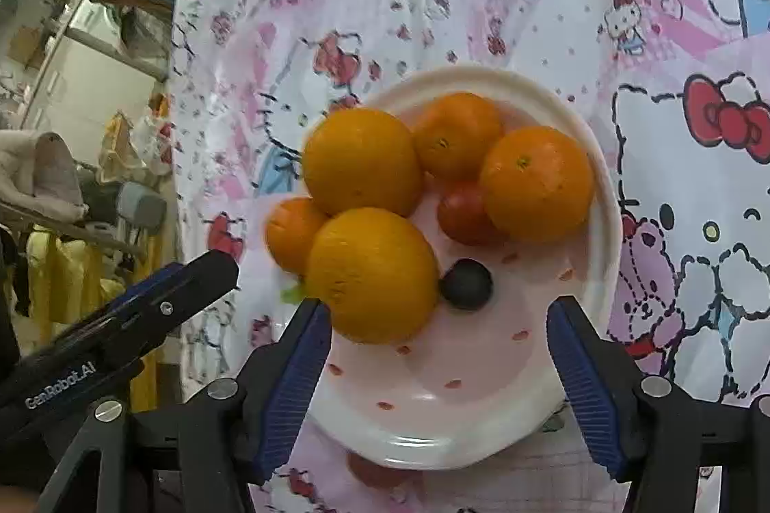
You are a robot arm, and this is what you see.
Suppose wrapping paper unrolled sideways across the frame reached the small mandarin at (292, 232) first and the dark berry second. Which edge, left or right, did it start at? left
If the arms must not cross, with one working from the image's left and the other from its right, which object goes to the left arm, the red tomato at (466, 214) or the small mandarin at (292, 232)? the small mandarin
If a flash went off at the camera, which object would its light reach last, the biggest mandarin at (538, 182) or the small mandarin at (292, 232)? the small mandarin
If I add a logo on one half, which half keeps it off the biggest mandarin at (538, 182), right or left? left
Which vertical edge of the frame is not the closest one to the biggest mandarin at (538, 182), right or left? left
